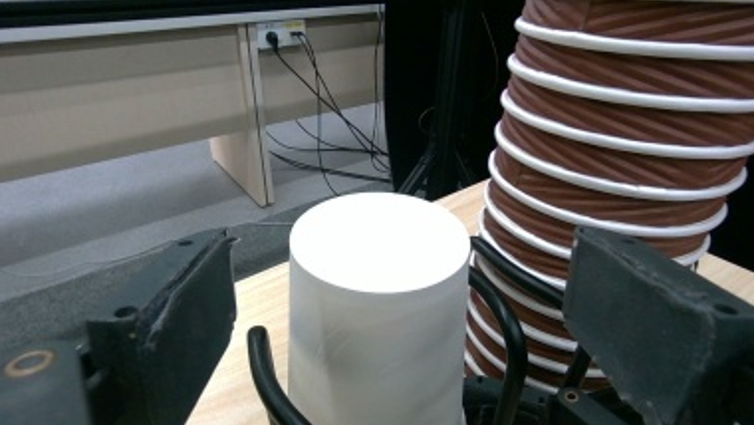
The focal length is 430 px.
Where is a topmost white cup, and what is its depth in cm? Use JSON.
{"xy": [377, 308], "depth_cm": 11.3}
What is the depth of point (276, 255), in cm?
145.8
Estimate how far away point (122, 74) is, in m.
1.23
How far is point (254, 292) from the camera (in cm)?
34.9
